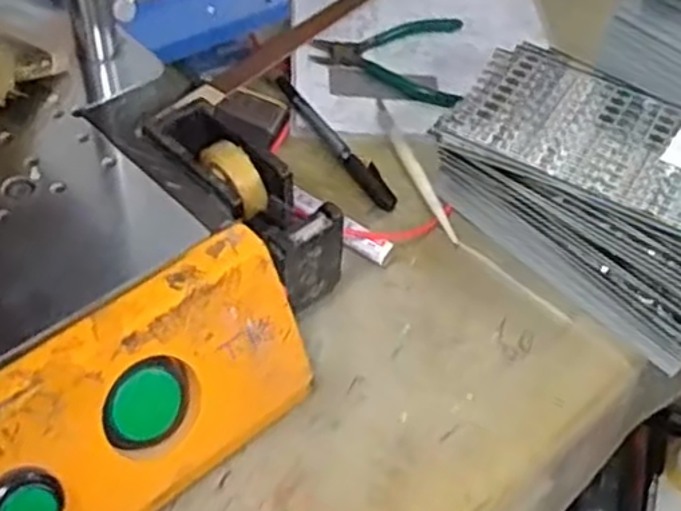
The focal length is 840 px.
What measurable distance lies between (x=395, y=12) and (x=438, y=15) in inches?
1.41

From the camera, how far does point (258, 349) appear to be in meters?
0.42

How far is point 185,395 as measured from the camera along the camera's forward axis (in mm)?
406

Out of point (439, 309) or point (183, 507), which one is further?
point (439, 309)

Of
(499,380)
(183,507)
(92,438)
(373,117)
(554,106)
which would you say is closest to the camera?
(92,438)

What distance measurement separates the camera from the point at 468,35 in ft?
2.24

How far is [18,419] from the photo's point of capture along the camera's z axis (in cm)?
35.1

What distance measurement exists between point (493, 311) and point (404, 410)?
0.305 ft

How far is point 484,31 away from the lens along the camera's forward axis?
0.69 meters

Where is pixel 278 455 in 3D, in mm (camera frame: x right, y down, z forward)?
(-32, 103, 433)

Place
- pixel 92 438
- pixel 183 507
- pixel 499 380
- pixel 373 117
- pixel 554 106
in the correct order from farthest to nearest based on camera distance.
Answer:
pixel 373 117 → pixel 554 106 → pixel 499 380 → pixel 183 507 → pixel 92 438

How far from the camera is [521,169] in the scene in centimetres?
49.4

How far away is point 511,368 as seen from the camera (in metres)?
0.48

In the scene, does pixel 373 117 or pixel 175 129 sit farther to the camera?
pixel 373 117

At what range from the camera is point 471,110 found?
522mm

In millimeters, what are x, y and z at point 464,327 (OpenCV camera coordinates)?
(74, 43, 498)

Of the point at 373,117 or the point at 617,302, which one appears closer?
the point at 617,302

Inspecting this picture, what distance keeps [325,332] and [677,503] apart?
0.35 metres

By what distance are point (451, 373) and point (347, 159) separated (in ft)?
0.58

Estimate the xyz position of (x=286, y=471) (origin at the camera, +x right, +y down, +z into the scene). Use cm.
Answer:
(-2.7, 11.0, 42.8)

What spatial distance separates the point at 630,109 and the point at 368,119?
18.4 cm

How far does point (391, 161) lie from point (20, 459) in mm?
321

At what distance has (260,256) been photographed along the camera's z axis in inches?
16.31
